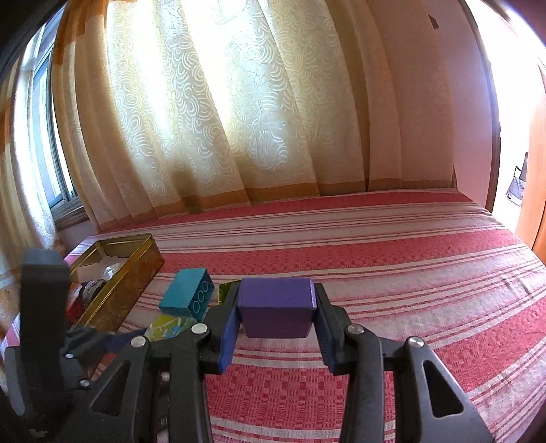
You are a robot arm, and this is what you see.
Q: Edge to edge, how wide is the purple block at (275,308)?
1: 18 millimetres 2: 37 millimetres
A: 2: 37 millimetres
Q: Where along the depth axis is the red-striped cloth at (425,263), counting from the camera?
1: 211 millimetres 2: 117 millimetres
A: 1: 211 millimetres
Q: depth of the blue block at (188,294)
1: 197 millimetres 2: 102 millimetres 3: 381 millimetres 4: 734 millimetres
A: 1: 197 millimetres
